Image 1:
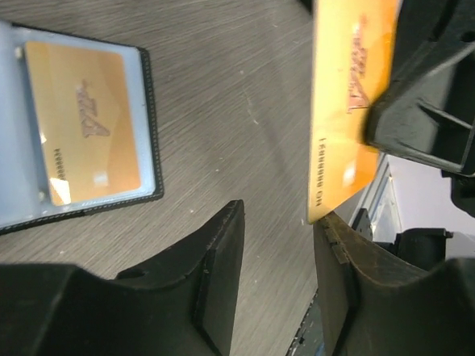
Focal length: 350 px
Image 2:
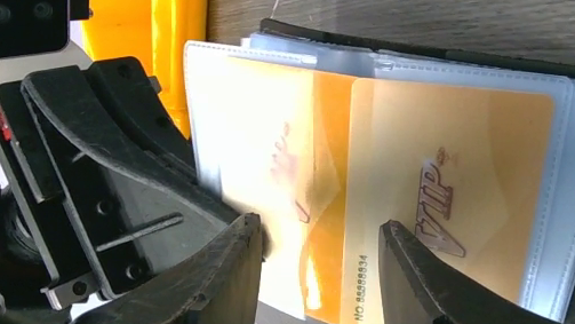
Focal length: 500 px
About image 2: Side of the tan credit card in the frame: right.
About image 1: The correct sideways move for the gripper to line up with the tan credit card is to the left.
